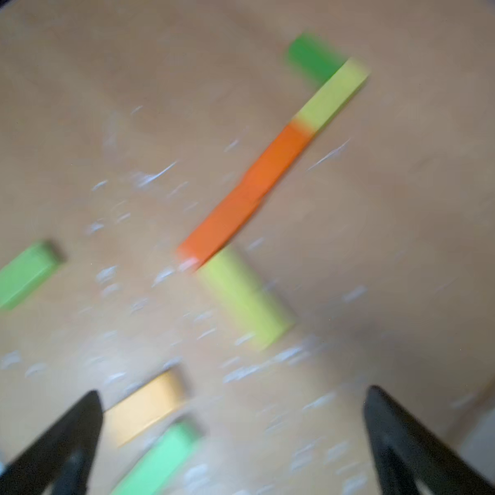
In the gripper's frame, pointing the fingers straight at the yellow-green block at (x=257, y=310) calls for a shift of 27 millimetres to the right and 78 millimetres down.
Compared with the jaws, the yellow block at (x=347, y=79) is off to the right.
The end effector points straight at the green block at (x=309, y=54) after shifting 91 millimetres to the right and 129 millimetres up.
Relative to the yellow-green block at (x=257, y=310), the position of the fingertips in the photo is lower.
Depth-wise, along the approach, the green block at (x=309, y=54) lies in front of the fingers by 310 millimetres.
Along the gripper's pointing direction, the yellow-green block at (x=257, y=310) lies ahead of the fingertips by 144 millimetres.
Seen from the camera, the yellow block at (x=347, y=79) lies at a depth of 300 millimetres.
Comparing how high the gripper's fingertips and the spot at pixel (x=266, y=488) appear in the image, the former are higher.
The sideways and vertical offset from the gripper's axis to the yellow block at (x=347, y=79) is 128 millimetres to the right and 104 millimetres up.
